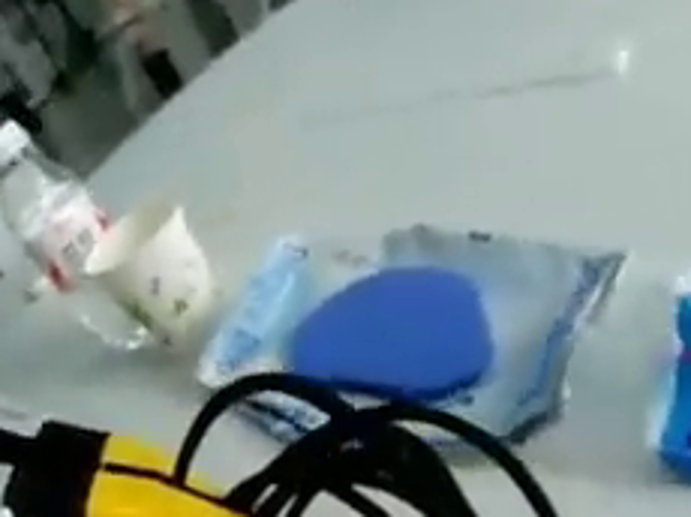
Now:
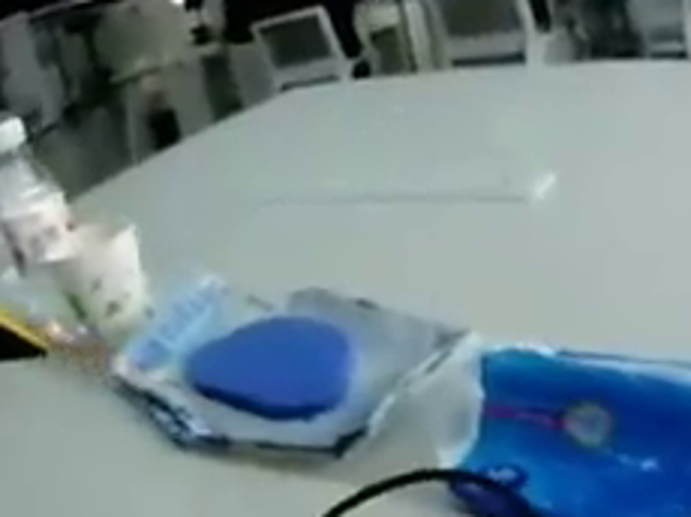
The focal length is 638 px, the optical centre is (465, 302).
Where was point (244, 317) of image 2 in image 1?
[338, 279]
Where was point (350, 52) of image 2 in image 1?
out of view
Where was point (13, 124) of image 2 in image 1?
[8, 130]
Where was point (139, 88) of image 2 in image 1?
[125, 40]
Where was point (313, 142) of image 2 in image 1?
[338, 53]
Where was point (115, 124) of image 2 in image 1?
[110, 81]
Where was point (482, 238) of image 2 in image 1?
[577, 132]
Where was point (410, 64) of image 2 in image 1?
out of view
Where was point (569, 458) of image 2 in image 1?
out of view
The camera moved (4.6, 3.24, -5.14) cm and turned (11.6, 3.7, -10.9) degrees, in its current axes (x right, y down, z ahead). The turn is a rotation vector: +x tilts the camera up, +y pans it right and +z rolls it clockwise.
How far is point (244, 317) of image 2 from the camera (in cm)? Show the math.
In image 1: (338, 279)
Lens distortion: too large to triangulate
Estimated depth ≈ 39.3 cm
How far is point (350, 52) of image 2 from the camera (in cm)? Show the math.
In image 1: out of view, so can't triangulate
Estimated depth ≈ 320.2 cm
